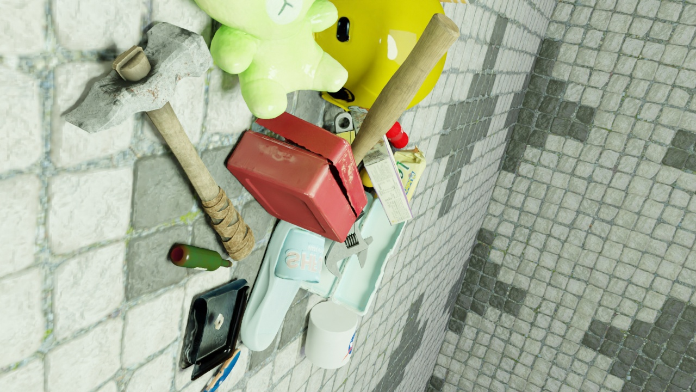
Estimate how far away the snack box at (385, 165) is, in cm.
79.8
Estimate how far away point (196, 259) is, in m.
0.568
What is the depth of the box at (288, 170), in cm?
61.6
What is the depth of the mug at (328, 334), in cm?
97.5
